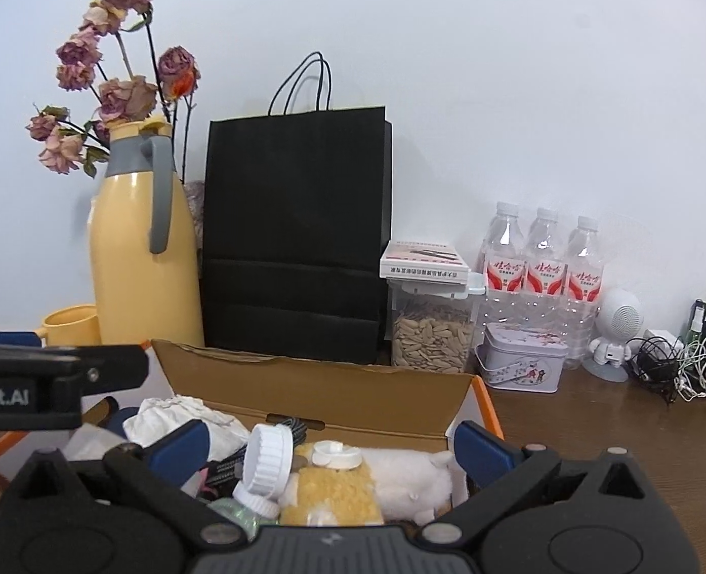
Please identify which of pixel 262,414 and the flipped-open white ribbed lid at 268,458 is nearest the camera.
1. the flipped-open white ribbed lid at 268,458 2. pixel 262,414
1
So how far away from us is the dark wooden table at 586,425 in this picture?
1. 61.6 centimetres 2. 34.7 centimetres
2
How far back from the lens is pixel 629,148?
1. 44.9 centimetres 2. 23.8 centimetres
1
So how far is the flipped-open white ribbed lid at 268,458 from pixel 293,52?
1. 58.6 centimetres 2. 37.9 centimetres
1
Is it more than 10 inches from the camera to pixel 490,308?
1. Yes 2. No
1
